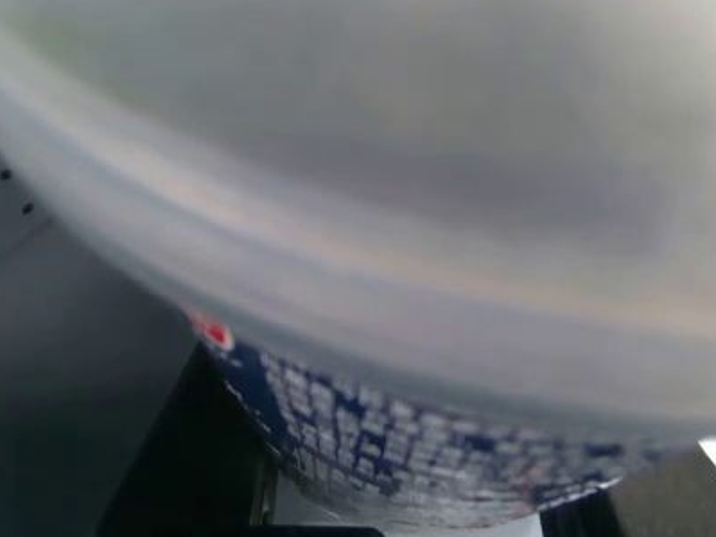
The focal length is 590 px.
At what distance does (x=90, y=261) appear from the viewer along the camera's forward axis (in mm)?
268

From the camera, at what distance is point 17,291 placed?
25.2 cm

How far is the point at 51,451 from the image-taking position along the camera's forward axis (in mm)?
219

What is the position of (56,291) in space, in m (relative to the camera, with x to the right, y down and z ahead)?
(-0.133, 0.010, 0.255)

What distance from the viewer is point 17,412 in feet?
0.736

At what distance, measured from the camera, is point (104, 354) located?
0.797 ft

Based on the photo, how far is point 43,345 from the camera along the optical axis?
241 mm

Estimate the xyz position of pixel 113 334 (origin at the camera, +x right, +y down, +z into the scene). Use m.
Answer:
(-0.105, 0.029, 0.248)

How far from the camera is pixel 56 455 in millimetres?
218

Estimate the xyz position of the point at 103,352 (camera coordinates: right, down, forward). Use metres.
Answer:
(-0.107, 0.036, 0.244)

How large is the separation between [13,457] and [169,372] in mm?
64

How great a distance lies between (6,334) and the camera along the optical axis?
9.47 inches

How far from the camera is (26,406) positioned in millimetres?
226
